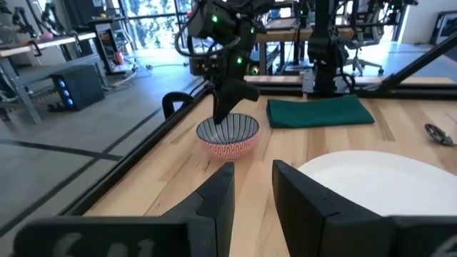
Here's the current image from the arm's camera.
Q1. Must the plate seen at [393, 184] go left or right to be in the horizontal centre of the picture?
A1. left

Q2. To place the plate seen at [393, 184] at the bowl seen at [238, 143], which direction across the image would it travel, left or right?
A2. left

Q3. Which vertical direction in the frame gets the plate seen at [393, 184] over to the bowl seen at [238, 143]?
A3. up

